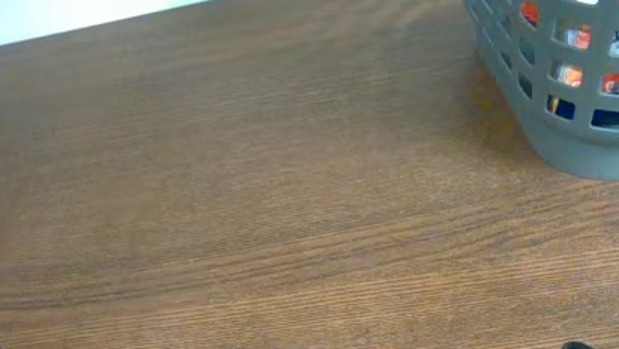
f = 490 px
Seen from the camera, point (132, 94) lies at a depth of 463 mm.
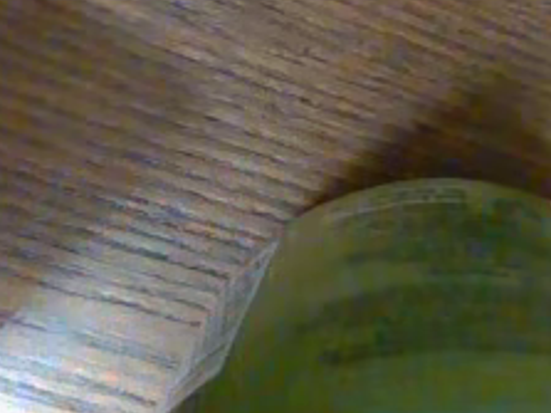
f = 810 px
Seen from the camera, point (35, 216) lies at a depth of 116 mm.
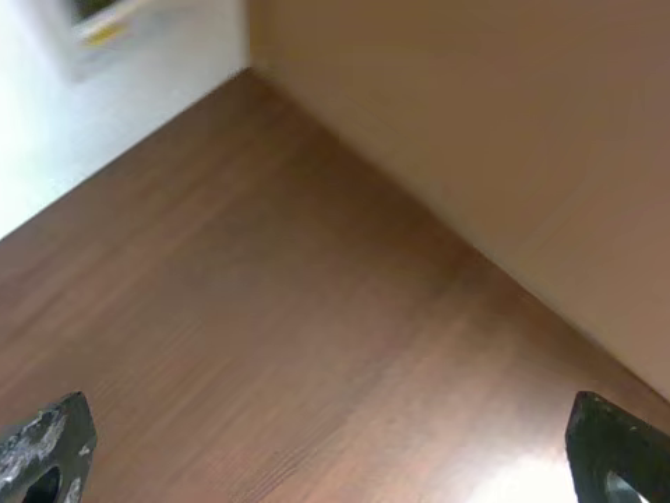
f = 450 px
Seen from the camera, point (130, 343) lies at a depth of 485 mm.
